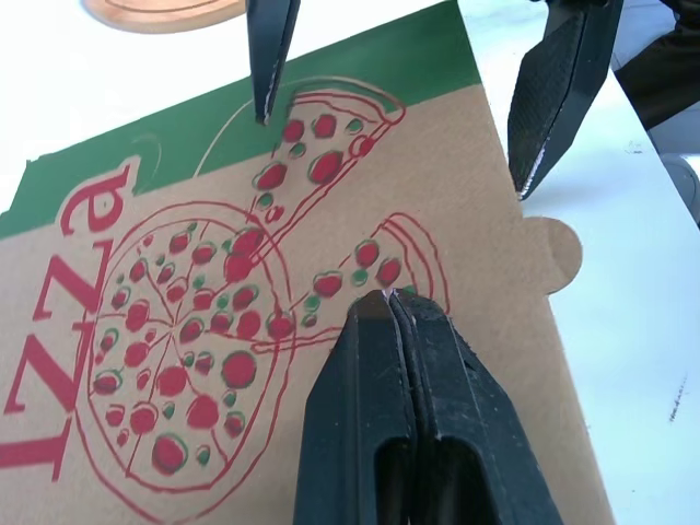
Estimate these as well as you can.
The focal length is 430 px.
How far off is the surface at x=253, y=160 from whoever took this picture? -> It's roughly 15.0 cm from the lens.
How far off is the surface at x=69, y=237 from whoever took this picture? -> It's roughly 17.0 cm from the lens.
How far off is the surface at x=296, y=94 from whoever took this picture? -> It's roughly 15.7 cm from the lens.
How far off is the surface at x=160, y=144 from whoever took this picture? -> It's roughly 17.5 cm from the lens.
